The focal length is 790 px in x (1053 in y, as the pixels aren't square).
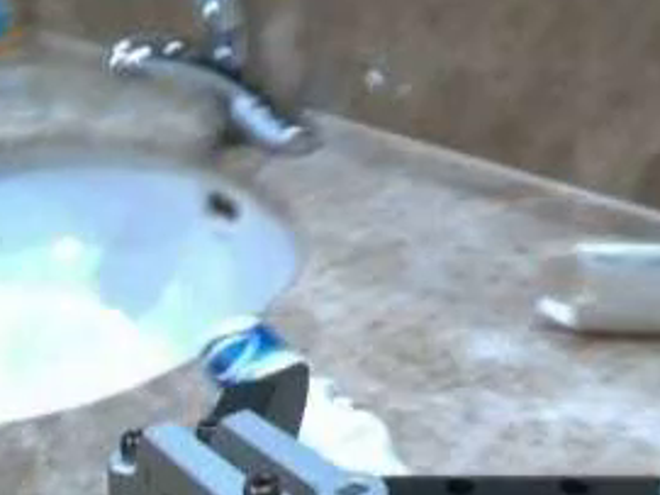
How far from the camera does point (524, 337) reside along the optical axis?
1.389 ft

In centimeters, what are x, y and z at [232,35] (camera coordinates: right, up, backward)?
(-8.3, 14.1, -70.8)

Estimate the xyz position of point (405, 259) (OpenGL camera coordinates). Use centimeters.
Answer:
(5.1, -0.5, -51.6)

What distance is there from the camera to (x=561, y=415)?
367 millimetres

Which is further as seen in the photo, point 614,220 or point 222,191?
point 222,191

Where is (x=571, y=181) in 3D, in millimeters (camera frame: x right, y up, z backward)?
(176, 35, -558)

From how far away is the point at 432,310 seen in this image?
0.460 m

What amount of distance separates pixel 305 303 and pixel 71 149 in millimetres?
427

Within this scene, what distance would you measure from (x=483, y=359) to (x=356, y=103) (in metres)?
0.337

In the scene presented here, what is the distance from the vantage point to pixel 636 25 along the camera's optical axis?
1.633 feet

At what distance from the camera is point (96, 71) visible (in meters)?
0.982

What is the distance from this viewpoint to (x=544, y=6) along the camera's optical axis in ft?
1.803

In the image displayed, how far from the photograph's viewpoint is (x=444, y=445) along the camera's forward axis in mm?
366

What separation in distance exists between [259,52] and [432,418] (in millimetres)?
483

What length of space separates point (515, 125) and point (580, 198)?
2.82 inches

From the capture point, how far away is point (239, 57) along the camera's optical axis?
0.717 meters

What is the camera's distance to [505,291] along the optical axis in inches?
18.38

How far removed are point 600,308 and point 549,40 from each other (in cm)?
19.8

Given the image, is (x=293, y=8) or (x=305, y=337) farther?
(x=293, y=8)

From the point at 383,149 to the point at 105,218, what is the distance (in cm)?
25.1

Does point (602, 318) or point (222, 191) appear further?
point (222, 191)
